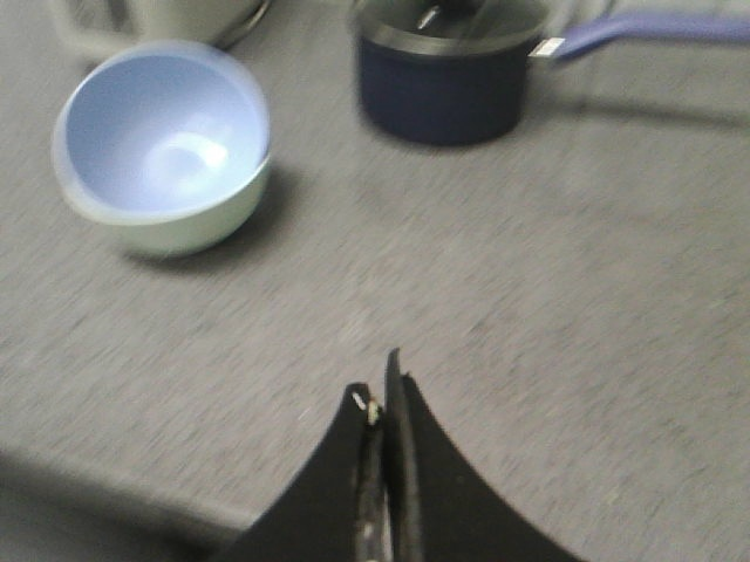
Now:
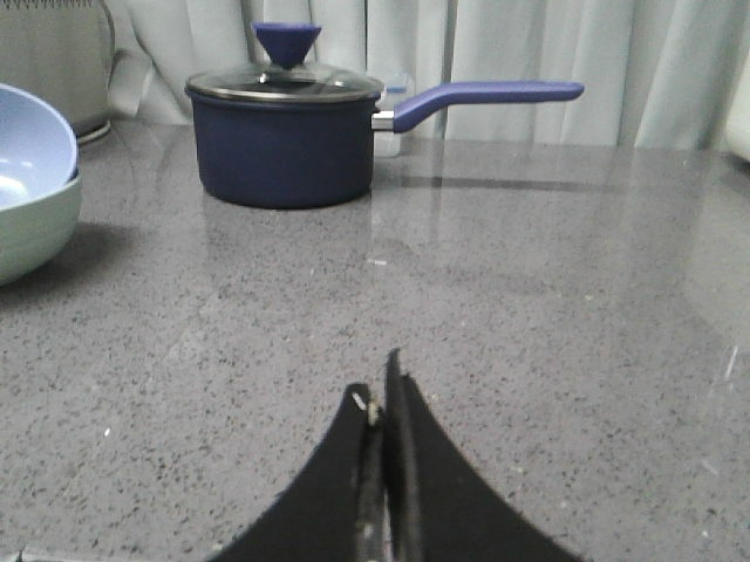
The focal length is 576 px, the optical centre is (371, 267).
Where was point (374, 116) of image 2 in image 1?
[531, 54]
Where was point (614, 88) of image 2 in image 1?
out of view
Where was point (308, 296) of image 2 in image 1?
[452, 278]
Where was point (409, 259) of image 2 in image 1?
[549, 232]
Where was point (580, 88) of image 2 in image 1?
out of view
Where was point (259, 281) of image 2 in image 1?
[410, 253]
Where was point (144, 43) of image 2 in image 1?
out of view
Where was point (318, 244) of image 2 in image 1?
[463, 204]
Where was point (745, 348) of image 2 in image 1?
out of view
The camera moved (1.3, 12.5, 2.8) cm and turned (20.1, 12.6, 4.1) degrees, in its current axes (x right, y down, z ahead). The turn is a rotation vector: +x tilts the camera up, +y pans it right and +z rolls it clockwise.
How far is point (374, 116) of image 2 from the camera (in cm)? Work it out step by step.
In image 1: (531, 54)
Lens distortion: small
With the camera's turn undone = (531, 54) rotated by (-20.1, -12.6, -4.1) degrees = (386, 263)
Parallax in y = 263 - 116 = 147 px
Pixels from centre = 263 - 267 = -4 px
Depth = (focal length * move down - pixels from centre * move ahead) / parallax = (576 * 12.5 - (-4) * 2.8) / 147 = (7200 - (-11.2)) / 147 = 7211.2 / 147 = 49.1 cm
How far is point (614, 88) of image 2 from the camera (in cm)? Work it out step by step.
In image 1: out of view, so can't triangulate
Depth: about 68.9 cm
